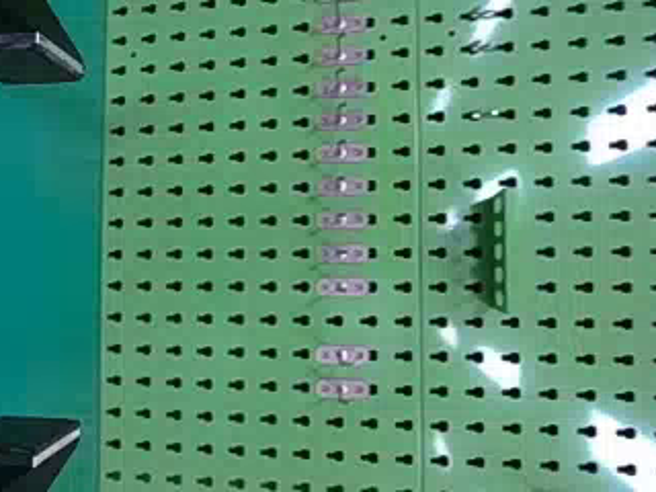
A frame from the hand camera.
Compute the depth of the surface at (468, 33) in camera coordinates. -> about 66.5 cm
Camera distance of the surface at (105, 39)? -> about 69.9 cm
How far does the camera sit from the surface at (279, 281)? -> about 66.7 cm
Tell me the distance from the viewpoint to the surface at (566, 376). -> about 63.5 cm
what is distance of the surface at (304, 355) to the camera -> about 68.5 cm
